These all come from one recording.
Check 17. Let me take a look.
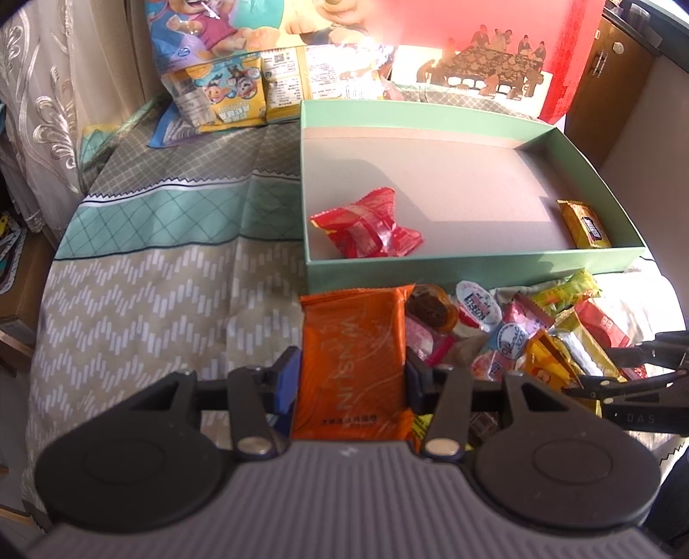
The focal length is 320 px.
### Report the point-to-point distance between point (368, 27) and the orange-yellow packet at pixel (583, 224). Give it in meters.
0.367

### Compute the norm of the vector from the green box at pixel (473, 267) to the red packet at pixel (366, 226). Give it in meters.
0.088

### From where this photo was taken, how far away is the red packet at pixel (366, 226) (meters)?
0.246

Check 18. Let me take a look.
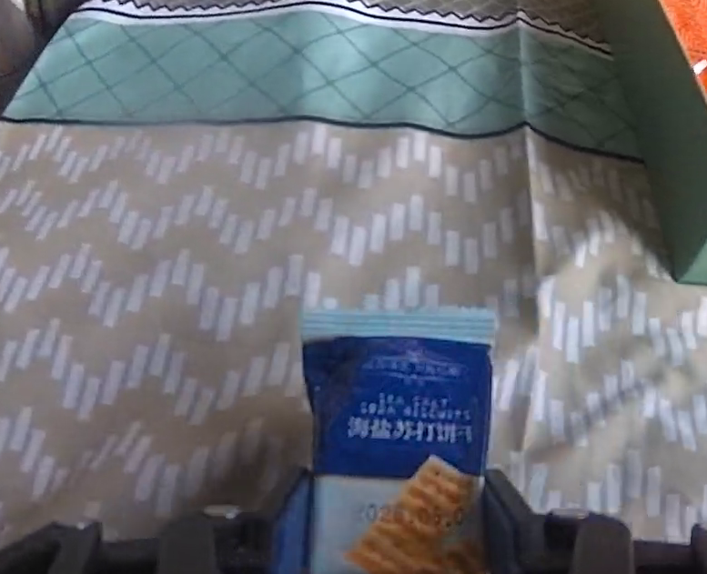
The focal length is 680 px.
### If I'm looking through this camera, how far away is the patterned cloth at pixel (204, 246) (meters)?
0.247

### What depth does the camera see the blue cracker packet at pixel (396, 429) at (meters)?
0.141

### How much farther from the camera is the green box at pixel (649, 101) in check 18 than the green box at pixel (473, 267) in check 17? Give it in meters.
0.047

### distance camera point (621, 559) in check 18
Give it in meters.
0.083

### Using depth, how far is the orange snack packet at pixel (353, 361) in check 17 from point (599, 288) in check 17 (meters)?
0.294

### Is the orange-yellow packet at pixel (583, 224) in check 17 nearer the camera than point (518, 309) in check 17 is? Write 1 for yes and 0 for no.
0

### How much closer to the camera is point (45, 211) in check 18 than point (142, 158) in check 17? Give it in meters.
0.091

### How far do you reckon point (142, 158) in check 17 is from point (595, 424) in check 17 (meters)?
0.489

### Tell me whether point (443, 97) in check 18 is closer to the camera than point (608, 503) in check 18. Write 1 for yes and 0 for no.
0

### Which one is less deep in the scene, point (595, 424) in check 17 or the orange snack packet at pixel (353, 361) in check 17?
point (595, 424) in check 17

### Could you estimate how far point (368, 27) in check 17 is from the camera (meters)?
0.329

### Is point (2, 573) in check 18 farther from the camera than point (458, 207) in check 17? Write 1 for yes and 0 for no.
0

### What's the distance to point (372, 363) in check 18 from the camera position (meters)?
0.145

